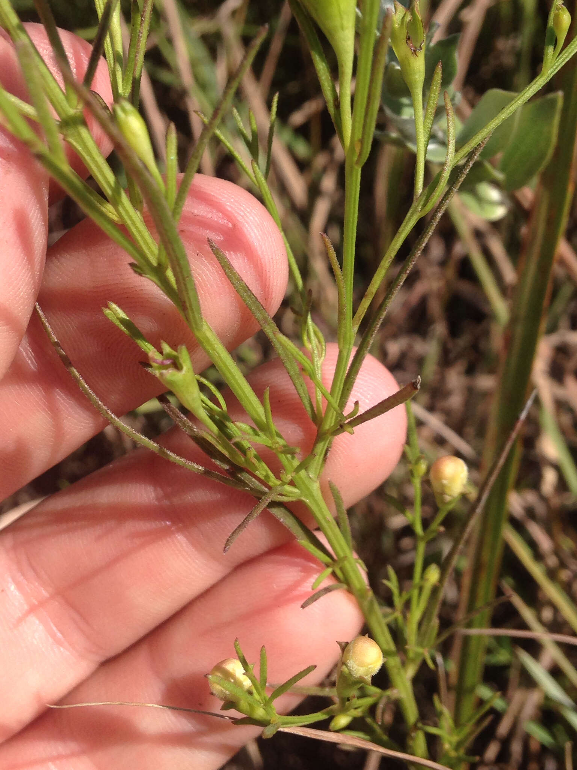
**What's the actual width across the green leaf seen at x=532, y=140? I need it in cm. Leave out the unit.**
1.1

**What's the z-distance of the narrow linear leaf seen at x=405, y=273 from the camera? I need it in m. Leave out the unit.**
0.118

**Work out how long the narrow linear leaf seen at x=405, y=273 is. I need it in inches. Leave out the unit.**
1.5

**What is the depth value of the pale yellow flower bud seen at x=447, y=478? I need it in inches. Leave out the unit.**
5.9

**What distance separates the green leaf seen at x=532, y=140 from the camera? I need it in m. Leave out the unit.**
0.163

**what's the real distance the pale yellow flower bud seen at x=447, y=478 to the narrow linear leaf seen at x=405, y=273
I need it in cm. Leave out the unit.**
4.6

